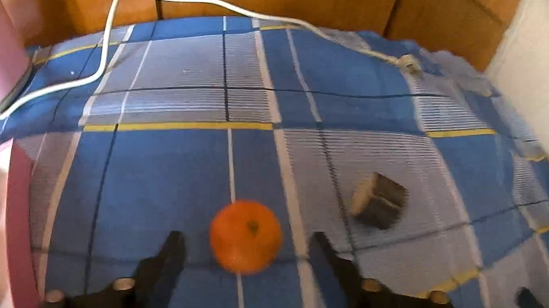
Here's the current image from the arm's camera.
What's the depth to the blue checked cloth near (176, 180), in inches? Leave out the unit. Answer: 6.4
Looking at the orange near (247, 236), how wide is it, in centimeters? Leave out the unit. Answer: 3.7
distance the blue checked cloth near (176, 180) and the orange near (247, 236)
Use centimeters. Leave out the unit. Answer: 7.2
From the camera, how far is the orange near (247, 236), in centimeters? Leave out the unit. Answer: 11.3
